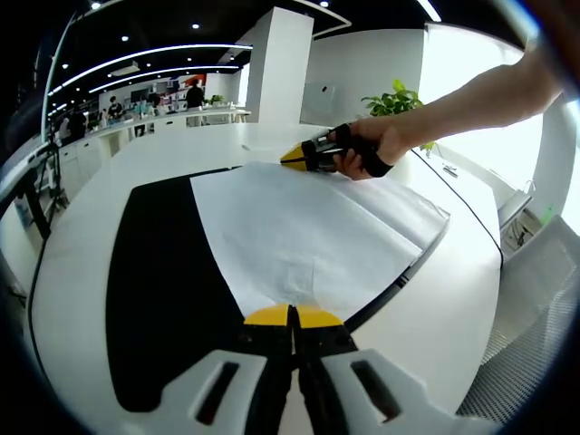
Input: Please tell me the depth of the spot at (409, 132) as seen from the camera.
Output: Roughly 19.3 cm.
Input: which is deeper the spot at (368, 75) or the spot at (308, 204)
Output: The spot at (368, 75).
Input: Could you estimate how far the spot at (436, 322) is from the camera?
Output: Roughly 11.0 cm.
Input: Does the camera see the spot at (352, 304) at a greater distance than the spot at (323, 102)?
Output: No.
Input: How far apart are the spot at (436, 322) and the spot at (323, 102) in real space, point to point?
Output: Roughly 353.7 cm.
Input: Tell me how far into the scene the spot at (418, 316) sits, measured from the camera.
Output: Roughly 11.8 cm.
